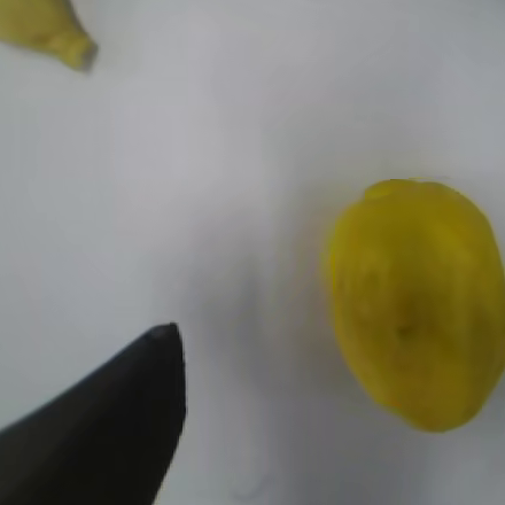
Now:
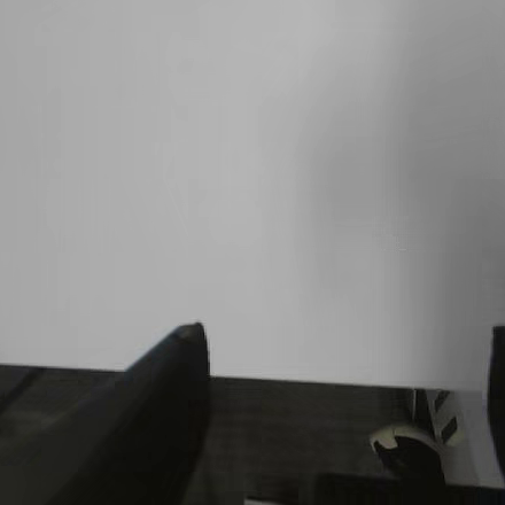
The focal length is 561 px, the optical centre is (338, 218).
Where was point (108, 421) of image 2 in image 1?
on the gripper
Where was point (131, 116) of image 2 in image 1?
out of view
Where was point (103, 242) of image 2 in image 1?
out of view
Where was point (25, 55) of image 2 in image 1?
out of view
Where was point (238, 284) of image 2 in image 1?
out of view
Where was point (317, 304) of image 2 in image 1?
out of view
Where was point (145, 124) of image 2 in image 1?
out of view
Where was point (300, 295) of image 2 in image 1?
out of view
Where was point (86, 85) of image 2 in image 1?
out of view
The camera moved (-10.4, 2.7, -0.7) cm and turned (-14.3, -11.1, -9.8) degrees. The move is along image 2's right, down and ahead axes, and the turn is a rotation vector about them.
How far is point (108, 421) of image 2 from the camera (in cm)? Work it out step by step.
In image 1: it moves with the camera, so can't triangulate
Depth ≈ 8.1 cm
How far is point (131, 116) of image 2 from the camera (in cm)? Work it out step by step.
In image 1: out of view, so can't triangulate
Depth ≈ 26.2 cm
